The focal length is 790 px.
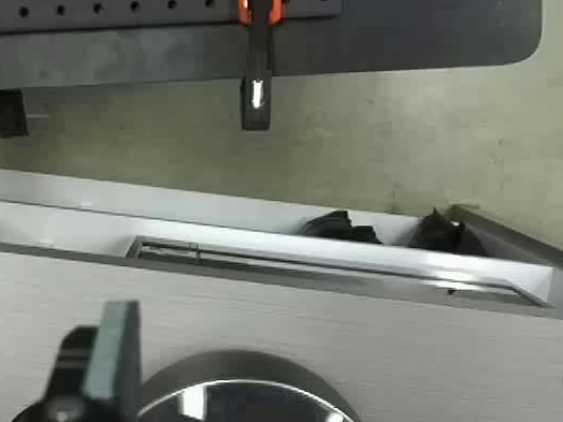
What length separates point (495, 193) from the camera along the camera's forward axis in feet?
5.33

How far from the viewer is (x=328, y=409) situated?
58.1cm

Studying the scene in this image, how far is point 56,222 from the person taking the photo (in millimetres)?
1130

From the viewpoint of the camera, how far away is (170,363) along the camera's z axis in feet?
2.25

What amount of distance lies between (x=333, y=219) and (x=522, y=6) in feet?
3.02

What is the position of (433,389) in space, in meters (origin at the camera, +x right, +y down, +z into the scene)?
(0.132, 0.157, 0.702)

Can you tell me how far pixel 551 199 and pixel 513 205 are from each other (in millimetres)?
76

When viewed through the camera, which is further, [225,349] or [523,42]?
[225,349]

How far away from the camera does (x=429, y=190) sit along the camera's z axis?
1619mm

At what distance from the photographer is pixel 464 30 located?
1.820 feet

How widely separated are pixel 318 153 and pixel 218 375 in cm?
103.7

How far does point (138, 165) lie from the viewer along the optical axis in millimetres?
1575

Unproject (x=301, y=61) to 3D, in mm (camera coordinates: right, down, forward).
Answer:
(13, -102, 551)

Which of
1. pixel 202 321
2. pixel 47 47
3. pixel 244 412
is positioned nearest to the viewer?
pixel 47 47

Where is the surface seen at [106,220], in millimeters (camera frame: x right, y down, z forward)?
(-256, 14, 1134)

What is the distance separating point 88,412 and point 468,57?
1.612ft

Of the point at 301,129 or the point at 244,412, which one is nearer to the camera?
the point at 244,412

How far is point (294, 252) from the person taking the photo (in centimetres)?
106.6

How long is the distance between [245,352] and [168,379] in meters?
0.08

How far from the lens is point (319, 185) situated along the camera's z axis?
1.60 m

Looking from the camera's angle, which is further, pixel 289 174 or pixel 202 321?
pixel 289 174

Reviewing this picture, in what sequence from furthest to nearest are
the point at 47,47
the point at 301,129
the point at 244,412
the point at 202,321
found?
the point at 301,129 > the point at 202,321 > the point at 244,412 > the point at 47,47

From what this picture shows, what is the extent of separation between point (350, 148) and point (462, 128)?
0.726ft
